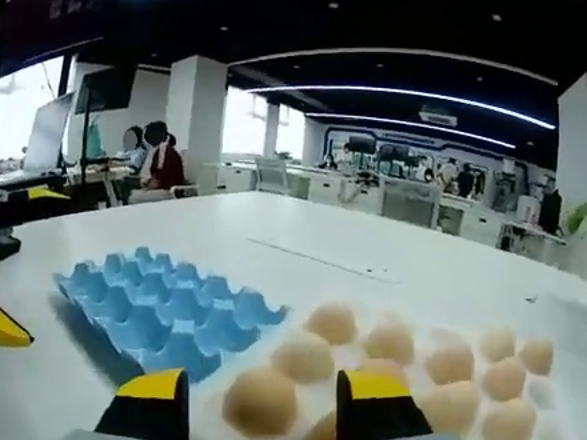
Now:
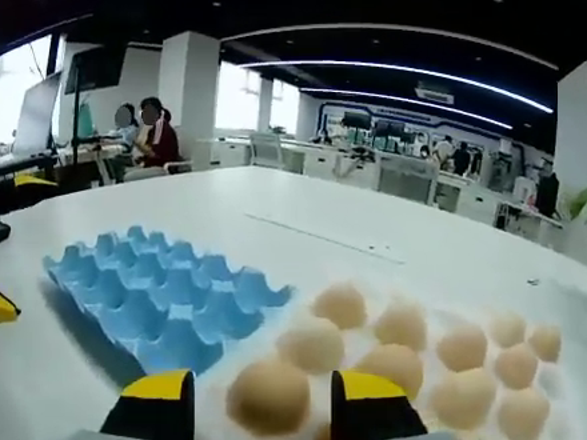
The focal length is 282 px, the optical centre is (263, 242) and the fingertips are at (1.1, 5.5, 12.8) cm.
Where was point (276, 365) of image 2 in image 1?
[269, 374]
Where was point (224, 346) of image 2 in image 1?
[222, 357]
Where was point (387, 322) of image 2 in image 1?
[376, 338]
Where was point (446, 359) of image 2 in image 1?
[433, 372]
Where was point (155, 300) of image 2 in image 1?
[160, 316]
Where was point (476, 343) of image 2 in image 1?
[464, 358]
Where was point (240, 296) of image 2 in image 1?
[239, 314]
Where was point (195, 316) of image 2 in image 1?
[196, 331]
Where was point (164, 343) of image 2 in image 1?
[167, 354]
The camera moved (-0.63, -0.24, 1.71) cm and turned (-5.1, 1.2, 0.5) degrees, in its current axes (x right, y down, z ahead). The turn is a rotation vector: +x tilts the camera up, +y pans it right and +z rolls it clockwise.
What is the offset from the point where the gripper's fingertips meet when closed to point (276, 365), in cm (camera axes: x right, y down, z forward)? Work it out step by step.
Match in image 1: (269, 374)
Lens distortion: too large to triangulate
Depth ≈ 13.3 cm
Right of the camera ≈ 0.7 cm
Down from the camera ≈ 6.3 cm
From the fingertips = (right, down, depth) - fingertips = (0.7, 6.3, 13.3) - (1.1, 5.5, 12.8) = (-0.4, 0.8, 0.5) cm
Would closing now pinch that exact spot? maybe
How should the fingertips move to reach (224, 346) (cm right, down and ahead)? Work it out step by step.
Match in image 1: (222, 357)
Lens distortion: too large to triangulate
Depth ≈ 16.8 cm
Right of the camera ≈ -2.4 cm
Down from the camera ≈ 6.5 cm
From the fingertips = (right, down, depth) - fingertips = (-2.4, 6.5, 16.8) - (1.1, 5.5, 12.8) = (-3.5, 1.0, 4.0) cm
Would closing now pinch that exact spot? no
